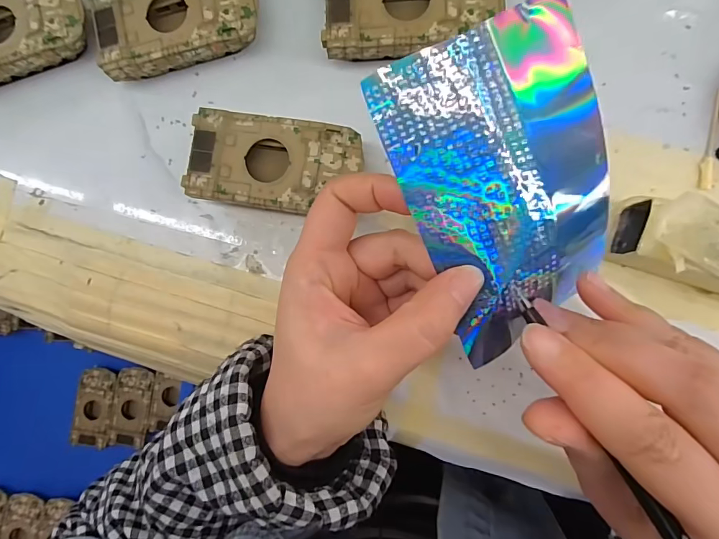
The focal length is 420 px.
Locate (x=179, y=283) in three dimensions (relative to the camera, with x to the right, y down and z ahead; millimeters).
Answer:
(-109, 8, 246)

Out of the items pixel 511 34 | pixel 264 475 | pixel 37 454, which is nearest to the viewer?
pixel 511 34

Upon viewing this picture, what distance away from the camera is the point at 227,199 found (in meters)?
0.228

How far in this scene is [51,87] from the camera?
25.8 centimetres

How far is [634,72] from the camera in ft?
0.815

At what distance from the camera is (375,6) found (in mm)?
228

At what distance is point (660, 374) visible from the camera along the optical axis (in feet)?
0.445

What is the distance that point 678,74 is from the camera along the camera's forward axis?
0.814ft

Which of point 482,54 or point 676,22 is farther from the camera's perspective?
point 676,22

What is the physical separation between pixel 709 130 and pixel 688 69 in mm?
37

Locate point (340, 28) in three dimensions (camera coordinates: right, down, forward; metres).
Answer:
(-0.011, -0.133, 0.226)

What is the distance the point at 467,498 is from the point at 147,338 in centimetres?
24.9

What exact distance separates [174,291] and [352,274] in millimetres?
123

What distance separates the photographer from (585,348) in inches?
5.84

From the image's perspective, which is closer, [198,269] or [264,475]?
[264,475]

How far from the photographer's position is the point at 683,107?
247 mm

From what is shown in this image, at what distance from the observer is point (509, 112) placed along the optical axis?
0.511ft

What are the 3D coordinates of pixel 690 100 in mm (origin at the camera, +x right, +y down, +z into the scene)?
(183, -95, 247)

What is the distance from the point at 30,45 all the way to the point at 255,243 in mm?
178

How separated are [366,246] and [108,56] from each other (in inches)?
7.52

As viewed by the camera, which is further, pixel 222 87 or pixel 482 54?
pixel 222 87

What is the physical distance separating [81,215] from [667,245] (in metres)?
0.325

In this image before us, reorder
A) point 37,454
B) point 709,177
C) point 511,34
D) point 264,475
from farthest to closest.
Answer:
point 37,454
point 709,177
point 264,475
point 511,34
